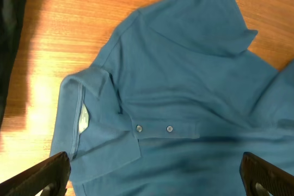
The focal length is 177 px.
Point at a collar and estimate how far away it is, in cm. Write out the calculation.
Pixel: (65, 117)
Opposite edges: (65, 78), (106, 173)
Span in the image = sqrt((106 - 65)^2 + (173 - 78)^2) = 103 px
True span ≈ 17.7 cm
Depth = focal length * true span / span in the image = 177 * 17.7 / 103 = 30.4 cm
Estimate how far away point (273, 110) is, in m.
0.403
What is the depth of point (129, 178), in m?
0.317
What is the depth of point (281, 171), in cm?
7.1
